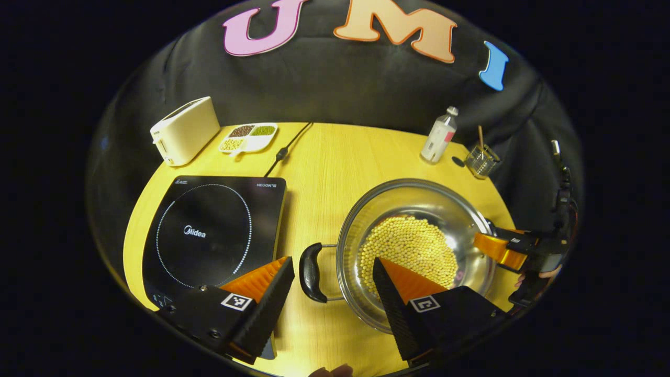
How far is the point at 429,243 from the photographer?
249 mm

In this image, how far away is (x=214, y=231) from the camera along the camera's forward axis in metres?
0.192

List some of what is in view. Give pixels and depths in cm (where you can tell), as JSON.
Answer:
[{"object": "black induction cooktop", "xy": [214, 235], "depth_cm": 18.8}, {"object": "black cable", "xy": [281, 154]}, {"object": "steel pot", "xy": [419, 202], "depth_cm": 26.9}, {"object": "white toaster", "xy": [183, 131]}]

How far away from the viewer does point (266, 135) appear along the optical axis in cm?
41.5

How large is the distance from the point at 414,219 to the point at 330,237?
6.00 inches

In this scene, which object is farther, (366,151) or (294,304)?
(366,151)

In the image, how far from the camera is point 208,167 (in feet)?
1.097

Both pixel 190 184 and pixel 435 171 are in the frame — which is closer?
pixel 190 184

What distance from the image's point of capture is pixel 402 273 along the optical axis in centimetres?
11.0

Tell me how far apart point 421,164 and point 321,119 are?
0.355 m

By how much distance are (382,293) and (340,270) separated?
68 mm

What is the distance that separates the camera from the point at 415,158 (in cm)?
43.5

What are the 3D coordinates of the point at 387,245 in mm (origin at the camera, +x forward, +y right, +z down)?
(244, 83, 98)

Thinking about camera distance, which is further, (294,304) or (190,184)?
(190,184)

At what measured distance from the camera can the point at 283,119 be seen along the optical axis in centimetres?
50.4

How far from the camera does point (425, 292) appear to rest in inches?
3.05

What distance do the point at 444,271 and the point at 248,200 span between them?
0.356m

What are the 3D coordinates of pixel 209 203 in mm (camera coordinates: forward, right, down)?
(221, -208, 24)
